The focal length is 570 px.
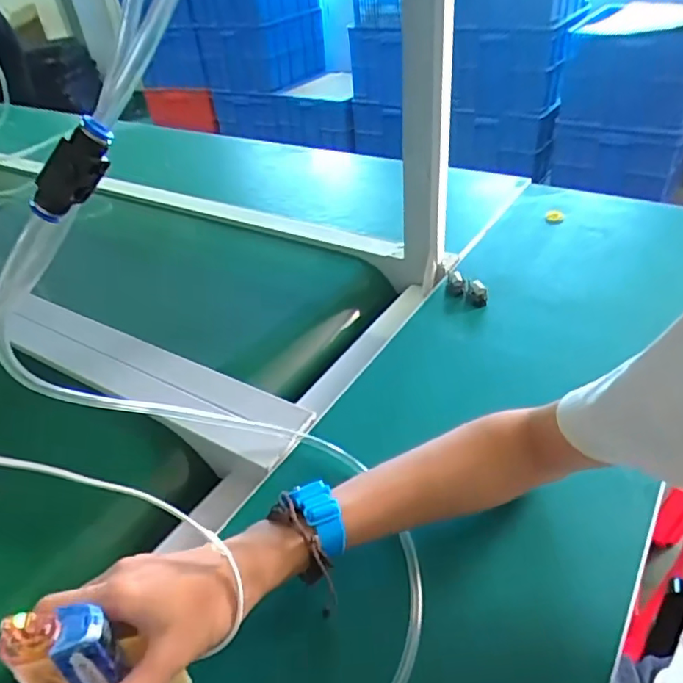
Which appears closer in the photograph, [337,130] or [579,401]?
[579,401]

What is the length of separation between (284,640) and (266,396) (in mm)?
251

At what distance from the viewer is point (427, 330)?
2.085 feet

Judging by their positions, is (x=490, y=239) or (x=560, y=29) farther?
(x=560, y=29)

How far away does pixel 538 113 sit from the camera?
2183mm

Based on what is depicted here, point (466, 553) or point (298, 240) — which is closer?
point (466, 553)

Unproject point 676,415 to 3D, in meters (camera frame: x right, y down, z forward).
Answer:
(0.182, 0.040, 0.309)

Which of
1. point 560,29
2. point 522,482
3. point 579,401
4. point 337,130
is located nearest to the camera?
point 579,401

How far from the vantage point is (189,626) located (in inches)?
13.15

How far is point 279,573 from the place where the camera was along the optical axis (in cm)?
36.2

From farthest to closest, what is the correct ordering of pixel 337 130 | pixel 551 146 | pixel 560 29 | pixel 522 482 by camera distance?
pixel 337 130 > pixel 551 146 > pixel 560 29 > pixel 522 482

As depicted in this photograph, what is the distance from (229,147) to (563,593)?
1151 mm

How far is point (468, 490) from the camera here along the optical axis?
415mm

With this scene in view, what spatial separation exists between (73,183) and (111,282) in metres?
0.744

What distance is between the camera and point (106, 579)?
343mm

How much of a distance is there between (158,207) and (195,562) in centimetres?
79.9

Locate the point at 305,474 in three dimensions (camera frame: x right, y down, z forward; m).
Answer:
(-0.034, 0.122, 0.525)

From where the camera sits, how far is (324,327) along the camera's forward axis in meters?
0.832

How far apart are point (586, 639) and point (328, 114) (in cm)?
248.5

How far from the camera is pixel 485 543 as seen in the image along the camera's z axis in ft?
1.393

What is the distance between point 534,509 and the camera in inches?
17.26

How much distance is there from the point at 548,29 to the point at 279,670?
219.3 centimetres

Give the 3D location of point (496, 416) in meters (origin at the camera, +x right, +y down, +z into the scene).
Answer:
(0.121, 0.058, 0.442)
